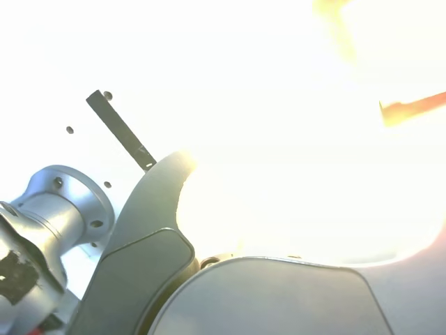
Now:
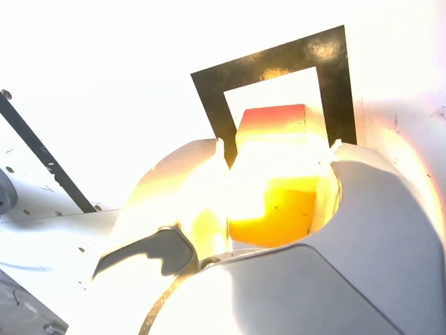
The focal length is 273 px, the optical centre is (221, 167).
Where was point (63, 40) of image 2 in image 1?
[164, 14]
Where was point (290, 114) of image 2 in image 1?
out of view
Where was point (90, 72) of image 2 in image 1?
[192, 41]
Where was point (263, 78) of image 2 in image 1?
out of view
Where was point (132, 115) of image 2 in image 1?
[237, 77]
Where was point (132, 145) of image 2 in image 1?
[236, 115]
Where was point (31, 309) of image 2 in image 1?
out of view
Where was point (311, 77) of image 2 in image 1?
out of view
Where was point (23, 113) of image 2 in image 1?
[123, 112]
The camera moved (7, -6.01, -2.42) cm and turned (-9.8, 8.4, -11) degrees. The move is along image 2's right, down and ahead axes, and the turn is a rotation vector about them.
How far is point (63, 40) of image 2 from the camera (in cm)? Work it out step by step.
Match in image 1: (164, 14)
Lens distortion: small
With the camera's turn undone = (164, 14) rotated by (9.8, -8.4, 11) degrees = (151, -76)
Disparity in y = -76 − 40 = -116 px
Pixels from centre = -76 − 167 = -243 px
Depth = (focal length × move down − pixels from centre × move ahead) ÷ disparity = (273 × (-6.01) − (-243) × (-2.42)) ÷ (-116) = (-1640.73 − 588.06) ÷ (-116) = -2228.79 ÷ (-116) = 19.2 cm
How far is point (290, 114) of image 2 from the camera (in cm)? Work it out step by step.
Match in image 1: out of view, so can't triangulate
Estimated depth ≈ 16.9 cm
